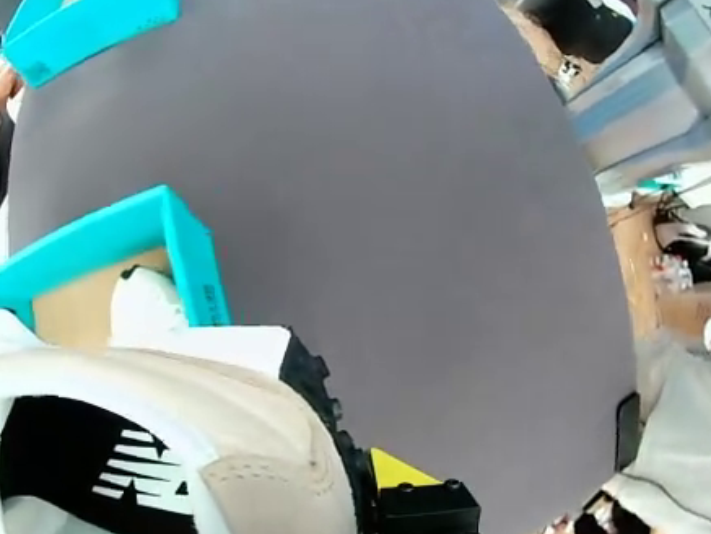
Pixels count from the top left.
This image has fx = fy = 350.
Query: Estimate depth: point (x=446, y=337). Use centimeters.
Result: 41.4 centimetres
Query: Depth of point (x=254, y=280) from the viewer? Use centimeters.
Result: 38.2 centimetres
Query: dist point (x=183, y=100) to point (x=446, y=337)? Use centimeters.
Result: 48.0 centimetres
